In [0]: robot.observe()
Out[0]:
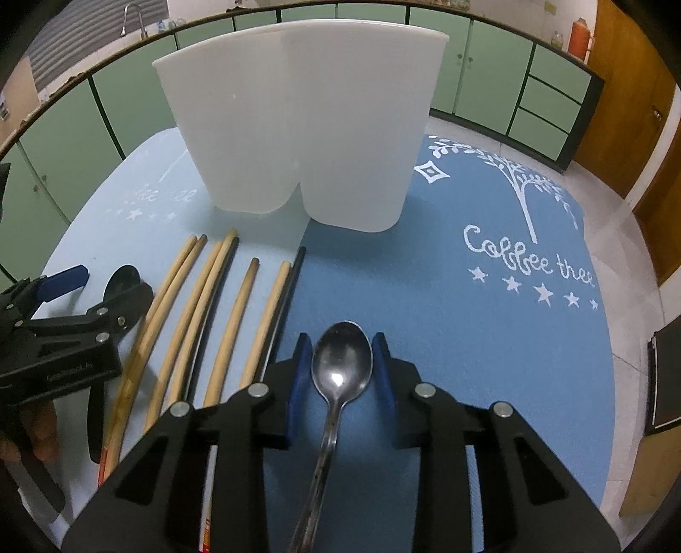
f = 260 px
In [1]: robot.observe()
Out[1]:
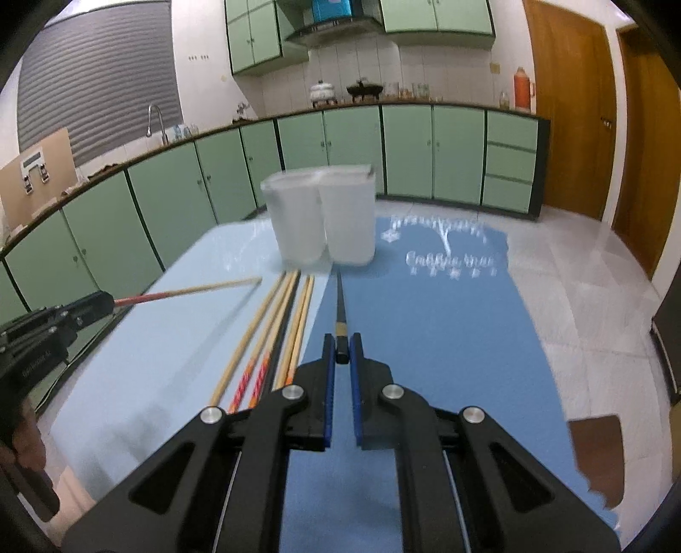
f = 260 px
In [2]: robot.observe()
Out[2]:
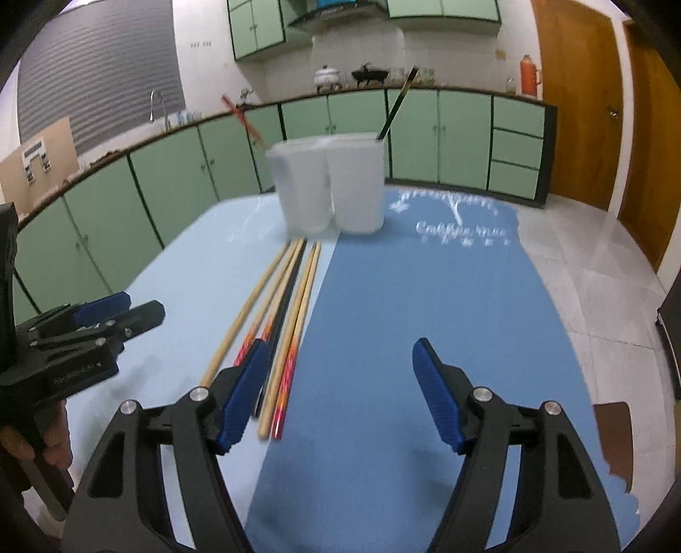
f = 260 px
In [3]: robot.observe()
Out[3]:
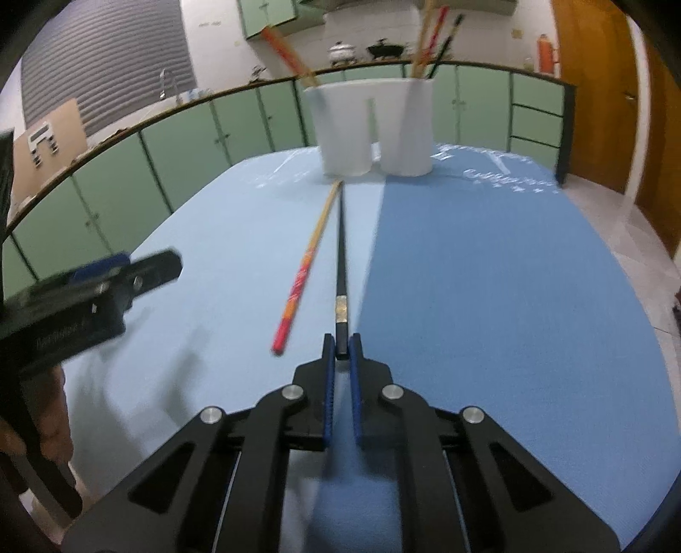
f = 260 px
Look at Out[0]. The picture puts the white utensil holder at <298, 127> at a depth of 11.3 centimetres.
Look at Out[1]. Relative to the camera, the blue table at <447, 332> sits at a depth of 24.7 centimetres.
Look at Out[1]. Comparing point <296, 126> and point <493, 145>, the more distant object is point <296, 126>.
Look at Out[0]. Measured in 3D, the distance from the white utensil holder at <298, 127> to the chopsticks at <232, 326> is 10.6 centimetres.
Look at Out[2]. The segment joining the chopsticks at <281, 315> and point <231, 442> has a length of 17.7 centimetres.
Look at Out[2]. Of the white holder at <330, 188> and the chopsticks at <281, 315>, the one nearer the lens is the chopsticks.
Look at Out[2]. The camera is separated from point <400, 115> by 152.2 centimetres.
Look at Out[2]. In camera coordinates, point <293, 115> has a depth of 184.5 centimetres.
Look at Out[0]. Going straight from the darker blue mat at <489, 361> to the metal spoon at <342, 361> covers 8.0 centimetres.
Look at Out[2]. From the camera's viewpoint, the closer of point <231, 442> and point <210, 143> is point <231, 442>.
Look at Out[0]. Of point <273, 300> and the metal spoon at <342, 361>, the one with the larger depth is point <273, 300>.
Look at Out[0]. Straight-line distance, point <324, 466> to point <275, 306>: 8.4 centimetres.
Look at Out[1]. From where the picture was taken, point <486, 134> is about 132.0 centimetres away.
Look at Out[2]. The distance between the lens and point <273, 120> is 183.6 centimetres.
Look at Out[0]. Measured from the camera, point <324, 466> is 9.1 centimetres away.
